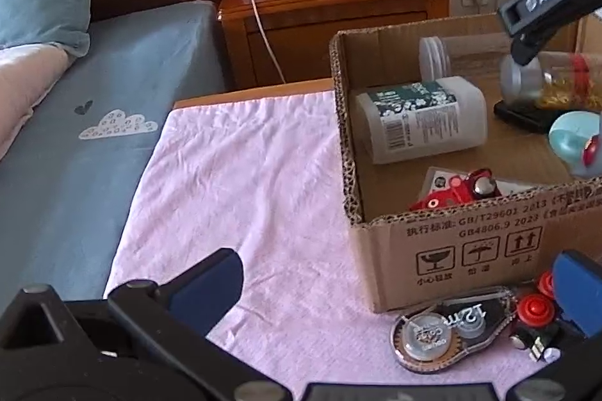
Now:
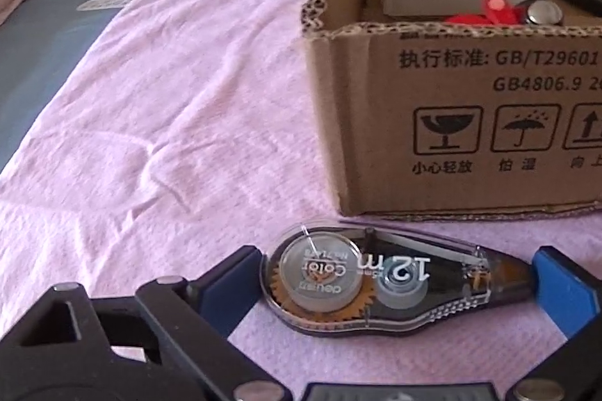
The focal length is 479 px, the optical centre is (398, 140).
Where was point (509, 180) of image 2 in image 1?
[475, 278]
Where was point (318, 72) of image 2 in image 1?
[361, 244]
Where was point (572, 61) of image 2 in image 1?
[502, 215]
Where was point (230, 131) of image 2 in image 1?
[283, 265]
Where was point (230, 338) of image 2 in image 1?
hidden
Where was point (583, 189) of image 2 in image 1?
[522, 274]
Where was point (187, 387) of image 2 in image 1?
on the gripper
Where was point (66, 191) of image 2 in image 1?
hidden
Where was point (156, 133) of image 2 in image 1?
hidden
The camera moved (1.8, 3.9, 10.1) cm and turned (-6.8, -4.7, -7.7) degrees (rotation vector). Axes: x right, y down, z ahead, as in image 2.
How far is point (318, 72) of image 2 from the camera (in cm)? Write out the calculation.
Match in image 1: (361, 244)
Lens distortion: small
Without the rotation = (361, 244) rotated by (6.8, 4.7, 7.7) degrees = (391, 182)
Shift in y = 182 − 72 = 110 px
Pixels from centre = 182 − 140 = 42 px
Depth = (focal length × move down − pixels from centre × move ahead) ÷ shift = (479 × 3.9 − 42 × 10.1) ÷ 110 = (1868.1 − 424.2) ÷ 110 = 1443.9 ÷ 110 = 13.1 cm
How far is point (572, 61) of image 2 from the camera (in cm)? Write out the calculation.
Match in image 1: (502, 215)
Lens distortion: too large to triangulate
Depth by eye ≈ 12.5 cm
